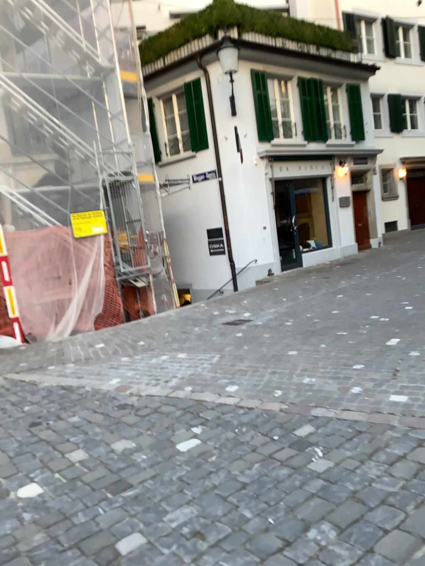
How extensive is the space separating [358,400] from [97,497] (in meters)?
1.97

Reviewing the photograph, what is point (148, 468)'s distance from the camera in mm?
2898

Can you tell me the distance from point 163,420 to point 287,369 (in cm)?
140

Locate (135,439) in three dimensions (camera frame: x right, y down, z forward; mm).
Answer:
(-549, 1172, 3352)

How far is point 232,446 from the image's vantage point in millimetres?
3041

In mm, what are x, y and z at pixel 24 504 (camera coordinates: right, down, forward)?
(-1062, 1292, 2652)

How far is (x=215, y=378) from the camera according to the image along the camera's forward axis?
14.9ft

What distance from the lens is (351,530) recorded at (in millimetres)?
2061

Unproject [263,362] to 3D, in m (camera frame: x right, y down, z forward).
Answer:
(0.53, 0.88, 4.81)

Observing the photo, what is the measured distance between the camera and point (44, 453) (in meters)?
3.31

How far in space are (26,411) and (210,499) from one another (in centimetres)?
243

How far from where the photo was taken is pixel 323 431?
309cm

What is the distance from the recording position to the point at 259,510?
230 centimetres

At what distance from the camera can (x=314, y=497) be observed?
7.71 ft

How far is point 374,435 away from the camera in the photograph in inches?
115
